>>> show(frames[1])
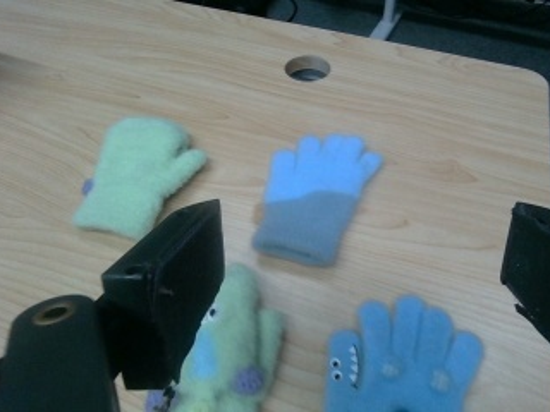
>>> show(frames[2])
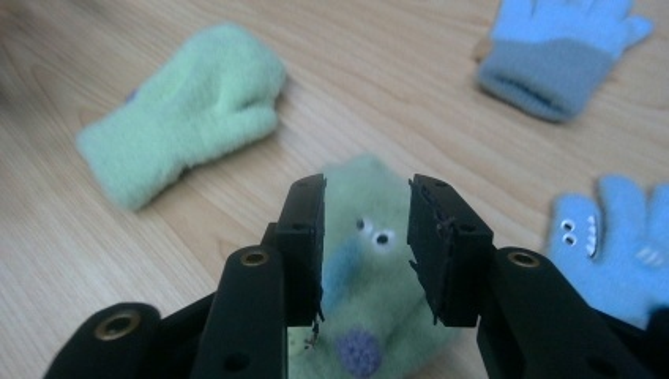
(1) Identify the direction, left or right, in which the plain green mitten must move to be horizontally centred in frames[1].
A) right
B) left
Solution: A
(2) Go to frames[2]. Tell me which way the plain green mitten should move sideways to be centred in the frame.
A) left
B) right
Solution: B
